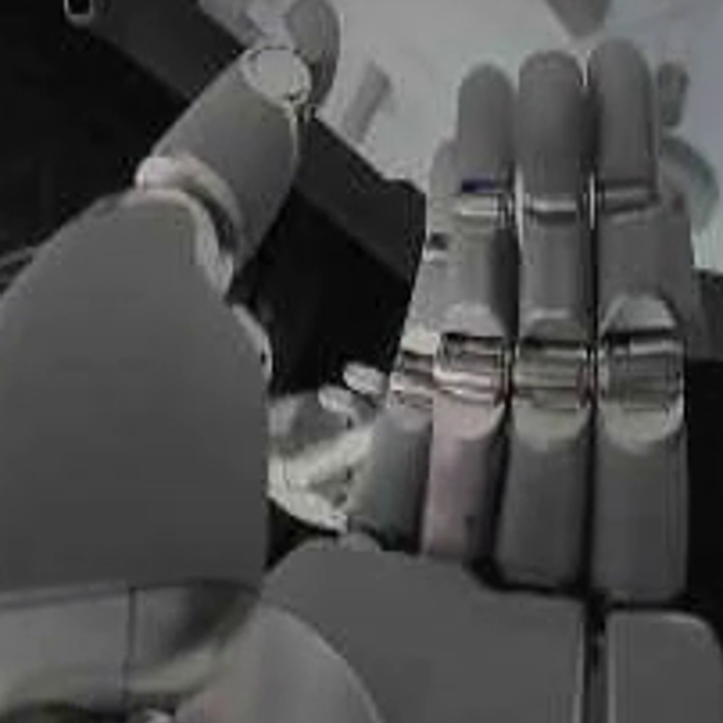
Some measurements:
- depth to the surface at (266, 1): 0.27 m.
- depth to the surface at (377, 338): 1.52 m.
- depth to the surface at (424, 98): 0.27 m.
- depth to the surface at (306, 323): 1.39 m.
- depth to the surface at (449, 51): 0.22 m.
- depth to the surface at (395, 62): 0.25 m.
